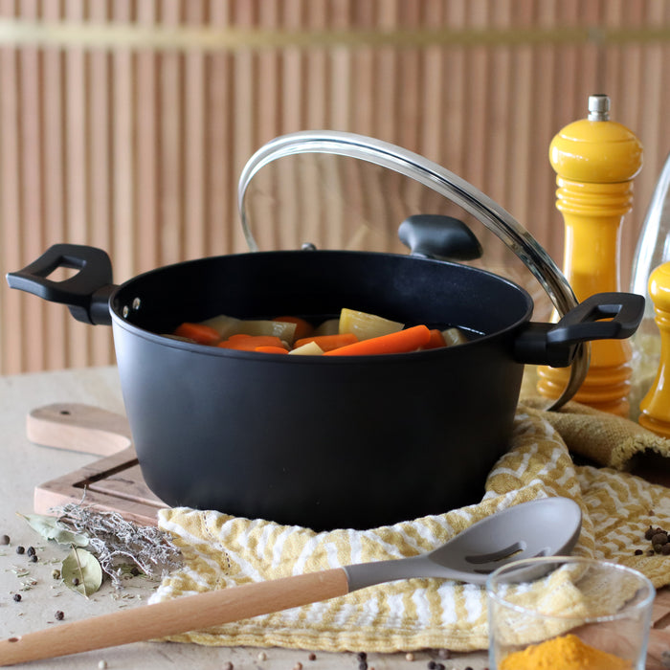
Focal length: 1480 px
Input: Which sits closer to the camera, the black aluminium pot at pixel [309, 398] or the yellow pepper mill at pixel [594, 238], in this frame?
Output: the black aluminium pot
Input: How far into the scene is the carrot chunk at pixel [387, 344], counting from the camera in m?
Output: 0.861 metres
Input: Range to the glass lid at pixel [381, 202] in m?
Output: 0.961 metres
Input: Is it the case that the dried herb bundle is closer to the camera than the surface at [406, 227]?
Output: yes
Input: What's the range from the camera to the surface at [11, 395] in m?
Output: 1.101 metres
